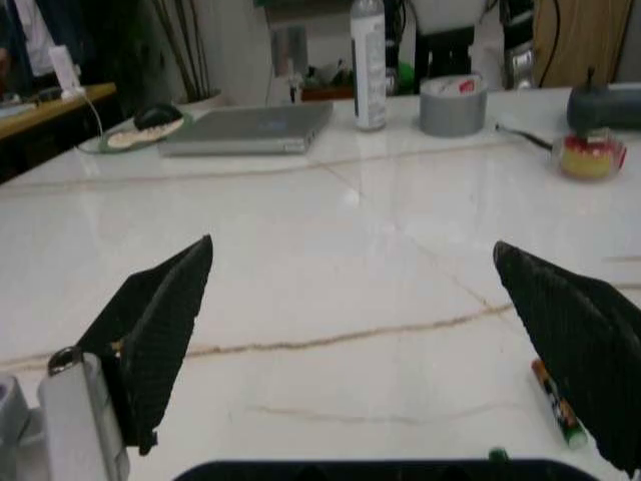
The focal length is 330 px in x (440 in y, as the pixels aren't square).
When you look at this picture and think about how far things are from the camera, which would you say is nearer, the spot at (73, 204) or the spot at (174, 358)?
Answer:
spot at (174, 358)
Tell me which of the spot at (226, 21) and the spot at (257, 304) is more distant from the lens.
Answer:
spot at (226, 21)
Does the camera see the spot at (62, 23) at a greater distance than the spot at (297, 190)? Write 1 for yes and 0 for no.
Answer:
1
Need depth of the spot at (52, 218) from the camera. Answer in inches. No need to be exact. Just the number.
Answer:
19
